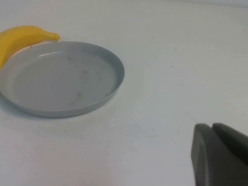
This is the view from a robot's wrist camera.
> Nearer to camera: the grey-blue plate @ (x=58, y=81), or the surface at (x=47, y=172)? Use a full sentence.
Of the grey-blue plate @ (x=58, y=81) and the surface at (x=47, y=172), the one in front from the camera's view is the surface at (x=47, y=172).
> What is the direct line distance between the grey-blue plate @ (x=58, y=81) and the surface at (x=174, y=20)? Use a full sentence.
The vector from the grey-blue plate @ (x=58, y=81) to the surface at (x=174, y=20) has a length of 356 millimeters.
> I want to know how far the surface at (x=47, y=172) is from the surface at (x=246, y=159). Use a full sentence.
In the real scene, the surface at (x=47, y=172) and the surface at (x=246, y=159) are separated by 206 millimeters, point to point.
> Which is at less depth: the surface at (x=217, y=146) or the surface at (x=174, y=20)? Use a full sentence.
Comparing the surface at (x=217, y=146) and the surface at (x=174, y=20), the smaller distance from the camera belongs to the surface at (x=217, y=146).
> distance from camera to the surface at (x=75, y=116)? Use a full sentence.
The surface at (x=75, y=116) sits 304 millimeters from the camera.
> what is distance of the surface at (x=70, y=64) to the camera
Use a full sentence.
From where the picture was taken, the surface at (x=70, y=64) is about 393 millimeters away.
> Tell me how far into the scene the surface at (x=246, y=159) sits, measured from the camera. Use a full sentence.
The camera is separated from the surface at (x=246, y=159) by 83 millimeters.
